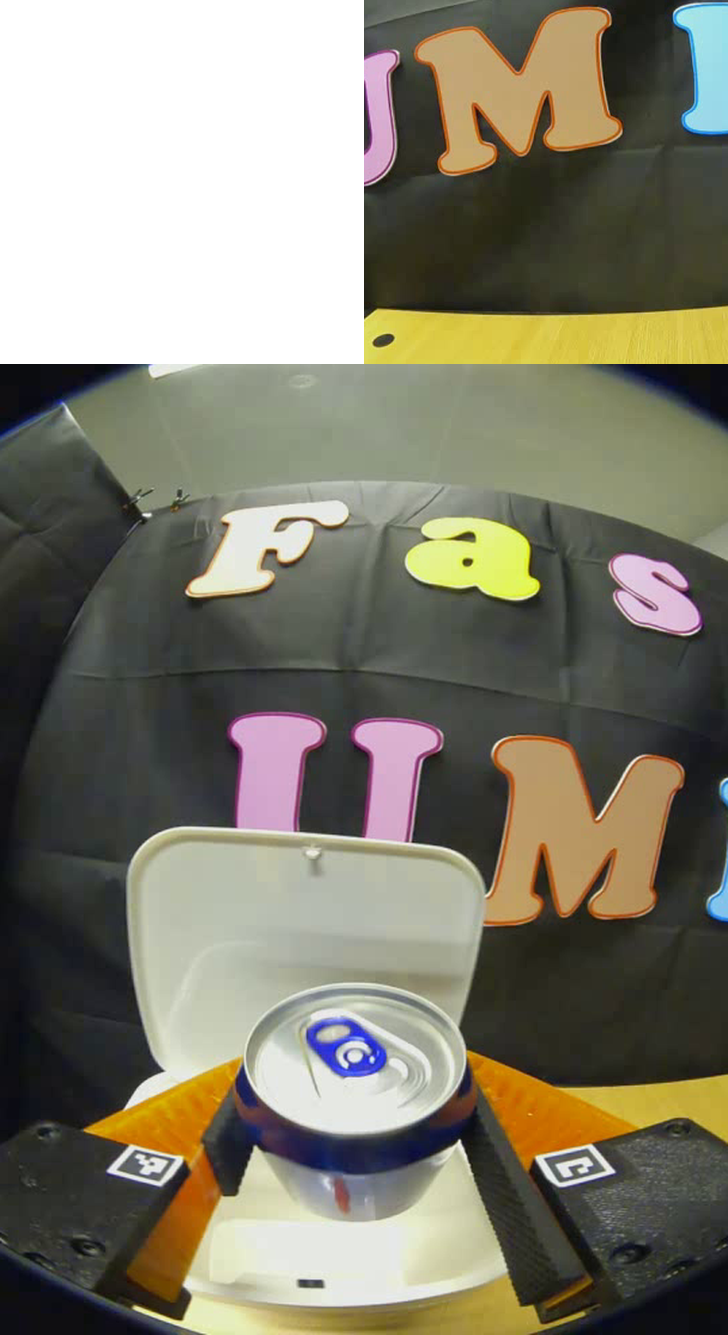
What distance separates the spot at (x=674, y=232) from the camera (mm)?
668 mm
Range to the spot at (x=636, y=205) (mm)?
675 mm
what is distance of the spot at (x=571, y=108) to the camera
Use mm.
668 mm
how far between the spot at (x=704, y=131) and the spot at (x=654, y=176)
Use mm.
125 mm
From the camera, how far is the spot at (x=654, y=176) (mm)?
661 mm
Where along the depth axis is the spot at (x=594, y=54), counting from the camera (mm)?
650 mm
